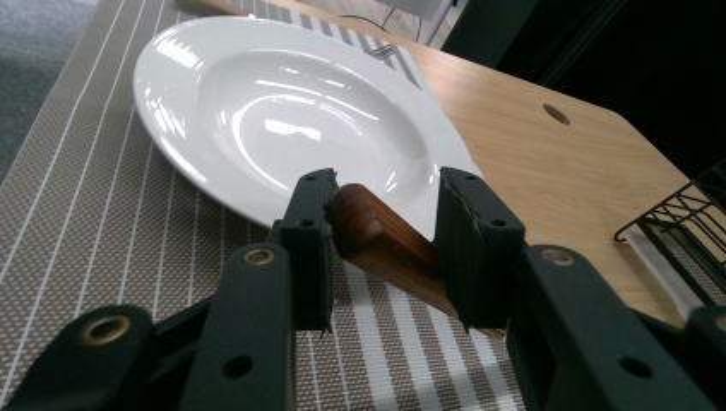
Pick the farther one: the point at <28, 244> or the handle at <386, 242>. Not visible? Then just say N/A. point at <28, 244>
